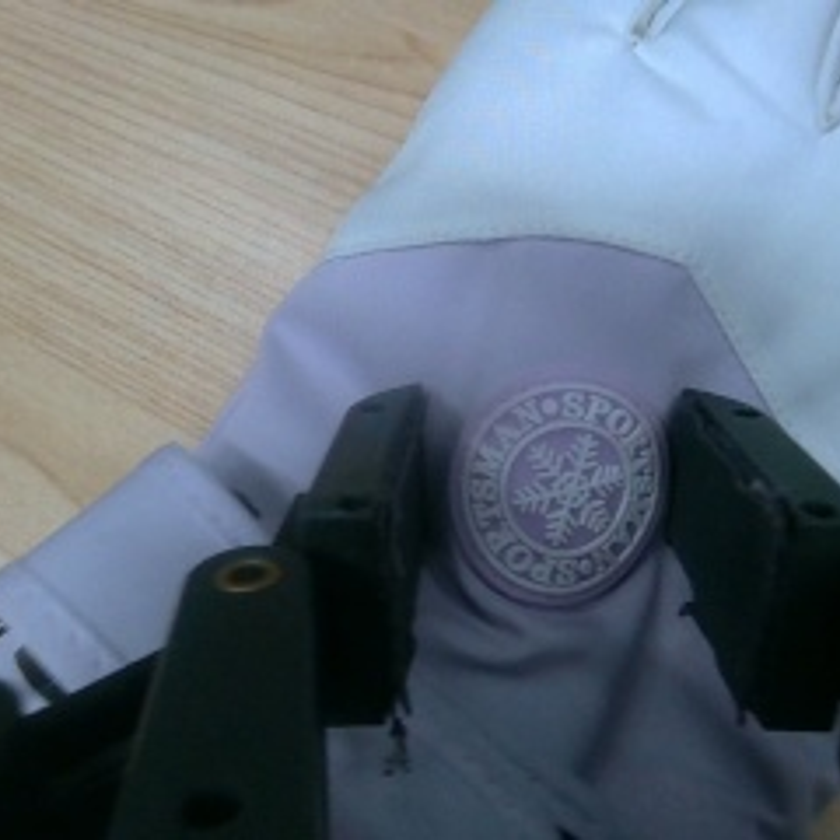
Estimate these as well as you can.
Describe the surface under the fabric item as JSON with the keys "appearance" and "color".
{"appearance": "wood grain", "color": "light tan"}
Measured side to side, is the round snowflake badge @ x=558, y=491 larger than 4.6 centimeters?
no
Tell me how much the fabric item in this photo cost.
The photo doesn't show what the fabric item cost, so I can't tell.
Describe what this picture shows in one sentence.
A dark gripper's jaws are positioned on either side of a round snowflake badge reading "SPORTSMAN" on a pale purple and white fabric item, which lies on a light wood-grain surface.
